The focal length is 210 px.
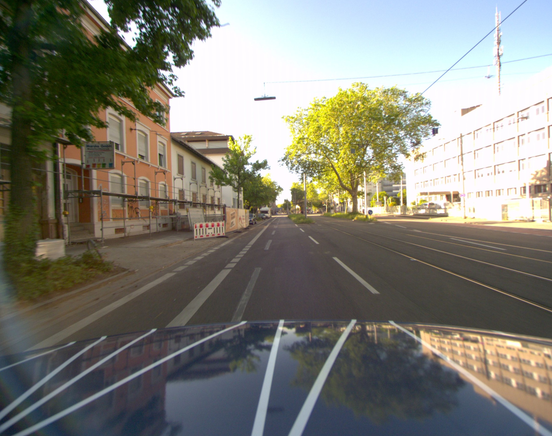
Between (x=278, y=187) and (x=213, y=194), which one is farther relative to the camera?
(x=278, y=187)

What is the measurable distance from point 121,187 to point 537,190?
2593 inches

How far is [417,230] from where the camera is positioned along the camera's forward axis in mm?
14869

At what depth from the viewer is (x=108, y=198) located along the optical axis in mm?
11686

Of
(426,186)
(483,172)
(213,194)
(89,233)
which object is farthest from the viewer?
(426,186)

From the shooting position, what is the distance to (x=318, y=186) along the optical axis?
2260 inches

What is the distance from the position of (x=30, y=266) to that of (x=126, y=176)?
409 inches

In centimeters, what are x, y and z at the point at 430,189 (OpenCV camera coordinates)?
(4855, -883, 6517)

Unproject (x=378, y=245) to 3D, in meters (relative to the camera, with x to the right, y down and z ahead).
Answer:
(4.59, 1.24, 9.41)

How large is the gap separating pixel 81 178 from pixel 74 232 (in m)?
2.70

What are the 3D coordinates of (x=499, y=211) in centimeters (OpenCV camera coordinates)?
(2130, -62, 1959)

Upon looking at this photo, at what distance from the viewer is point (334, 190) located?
53219 mm

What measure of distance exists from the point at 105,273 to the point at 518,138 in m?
63.8

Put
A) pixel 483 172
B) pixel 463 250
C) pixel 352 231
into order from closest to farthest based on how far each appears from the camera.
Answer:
pixel 463 250, pixel 352 231, pixel 483 172

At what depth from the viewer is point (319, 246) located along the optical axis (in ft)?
31.6

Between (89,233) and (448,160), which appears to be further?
(448,160)

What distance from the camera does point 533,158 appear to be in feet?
122

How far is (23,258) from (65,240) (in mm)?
6661

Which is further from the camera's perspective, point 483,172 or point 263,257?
point 483,172

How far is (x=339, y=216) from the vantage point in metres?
38.7

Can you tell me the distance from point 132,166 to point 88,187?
330 cm

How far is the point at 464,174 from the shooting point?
52.6 m

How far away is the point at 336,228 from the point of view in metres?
18.6
